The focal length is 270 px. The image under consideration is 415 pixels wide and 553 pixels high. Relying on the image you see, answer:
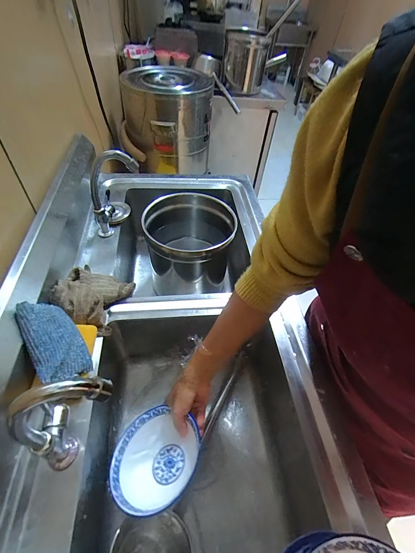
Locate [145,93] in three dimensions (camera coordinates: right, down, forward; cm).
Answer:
(-25.6, -76.1, 112.2)

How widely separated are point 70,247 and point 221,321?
38.4 cm

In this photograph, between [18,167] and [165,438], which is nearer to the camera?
[165,438]

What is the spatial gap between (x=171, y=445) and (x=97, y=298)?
0.300 meters

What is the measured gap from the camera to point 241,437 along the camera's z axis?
21.56 inches

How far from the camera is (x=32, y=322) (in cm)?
37.7

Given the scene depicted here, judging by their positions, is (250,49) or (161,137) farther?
(250,49)

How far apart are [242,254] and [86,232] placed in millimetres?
407

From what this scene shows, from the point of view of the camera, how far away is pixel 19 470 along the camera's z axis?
0.339 m

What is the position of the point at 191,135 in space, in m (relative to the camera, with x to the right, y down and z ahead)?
(-0.067, -0.595, 1.139)

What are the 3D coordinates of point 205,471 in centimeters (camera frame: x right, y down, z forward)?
(-0.4, 36.7, 50.8)

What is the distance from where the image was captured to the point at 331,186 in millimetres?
204

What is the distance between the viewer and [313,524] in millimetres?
443

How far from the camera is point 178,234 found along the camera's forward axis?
807 millimetres

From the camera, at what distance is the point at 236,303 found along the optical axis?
45.6 cm

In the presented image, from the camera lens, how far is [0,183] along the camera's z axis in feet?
1.465

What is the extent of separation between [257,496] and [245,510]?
30 millimetres

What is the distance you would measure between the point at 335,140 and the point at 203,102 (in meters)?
1.075

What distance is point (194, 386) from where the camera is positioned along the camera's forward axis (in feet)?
1.557

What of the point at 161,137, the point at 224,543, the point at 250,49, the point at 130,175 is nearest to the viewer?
the point at 224,543

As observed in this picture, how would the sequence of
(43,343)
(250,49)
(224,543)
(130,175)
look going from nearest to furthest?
(43,343), (224,543), (130,175), (250,49)

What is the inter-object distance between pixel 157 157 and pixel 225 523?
1.158m

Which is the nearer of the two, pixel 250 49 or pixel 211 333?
pixel 211 333
